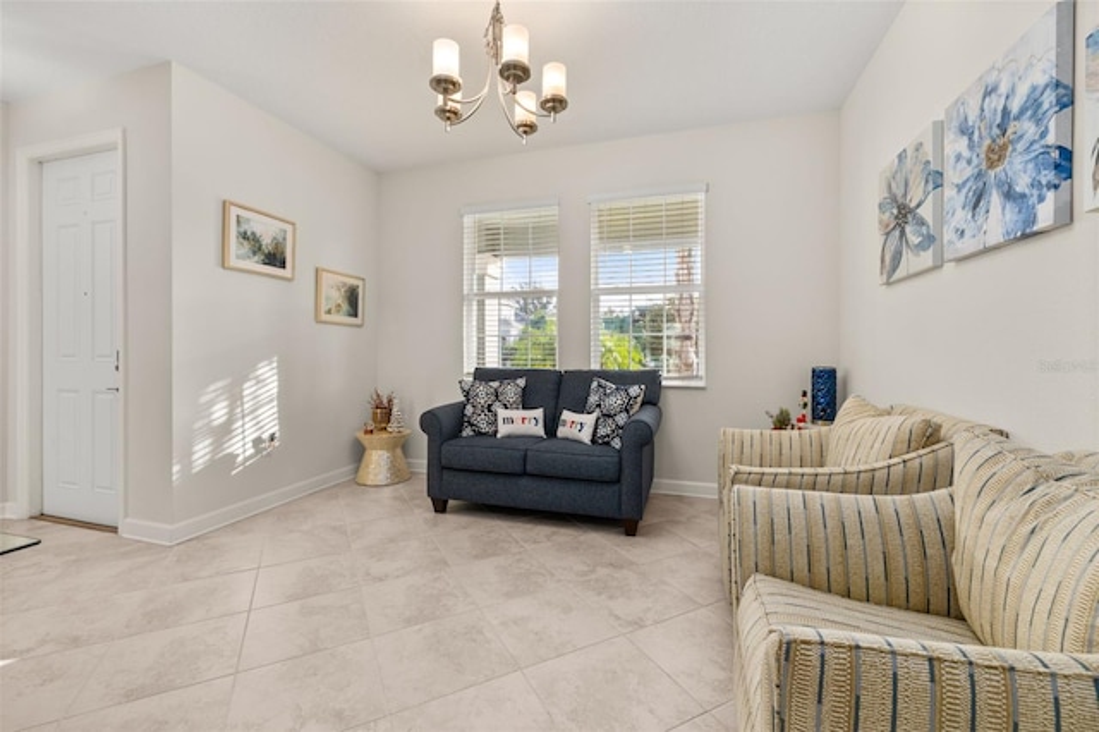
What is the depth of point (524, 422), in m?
3.463
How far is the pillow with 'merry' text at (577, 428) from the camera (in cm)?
327.7
